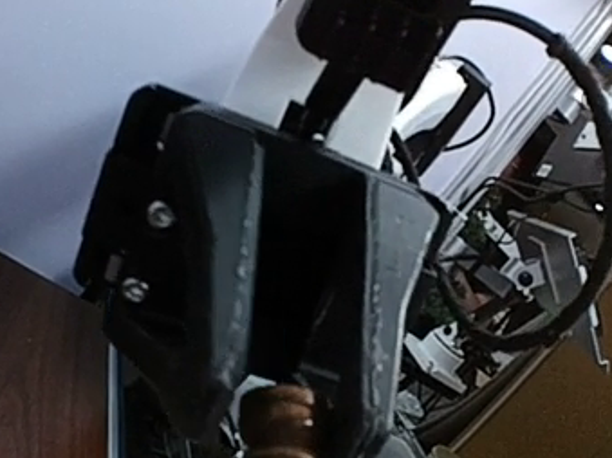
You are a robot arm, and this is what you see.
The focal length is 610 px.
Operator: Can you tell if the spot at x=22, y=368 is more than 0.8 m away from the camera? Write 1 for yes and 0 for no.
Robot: 0
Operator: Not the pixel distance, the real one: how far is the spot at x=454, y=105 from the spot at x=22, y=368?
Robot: That's roughly 0.427 m.
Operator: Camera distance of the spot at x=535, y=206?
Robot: Depth: 0.896 m.
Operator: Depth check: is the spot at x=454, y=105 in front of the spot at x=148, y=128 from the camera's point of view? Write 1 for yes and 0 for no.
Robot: 0
